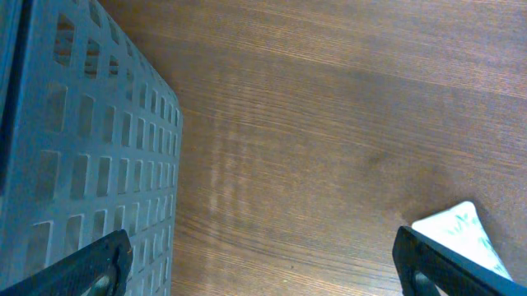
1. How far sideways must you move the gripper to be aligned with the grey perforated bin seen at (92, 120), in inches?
Measured left/right from the fingertips, the grey perforated bin seen at (92, 120) sits 4.2 inches to the left.
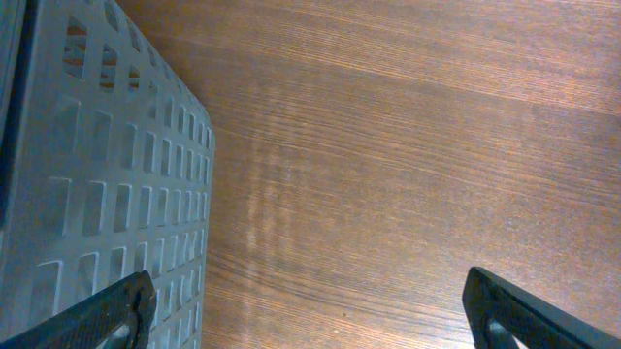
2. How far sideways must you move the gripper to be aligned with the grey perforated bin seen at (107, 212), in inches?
Measured left/right from the fingertips, the grey perforated bin seen at (107, 212) sits 4.3 inches to the left.
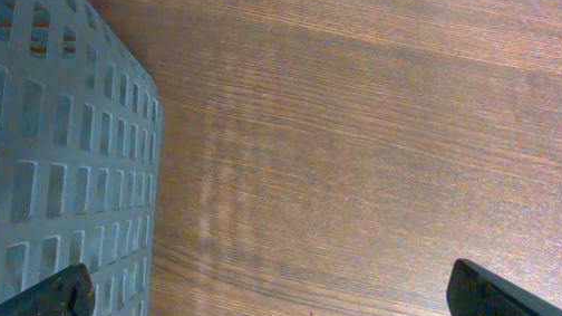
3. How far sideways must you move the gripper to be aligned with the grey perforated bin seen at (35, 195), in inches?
Measured left/right from the fingertips, the grey perforated bin seen at (35, 195) sits 4.2 inches to the left.
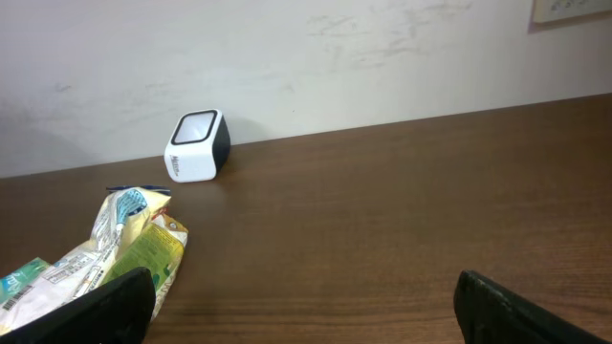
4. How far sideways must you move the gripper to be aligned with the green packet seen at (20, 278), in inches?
Measured left/right from the fingertips, the green packet seen at (20, 278) sits 12.0 inches to the left.
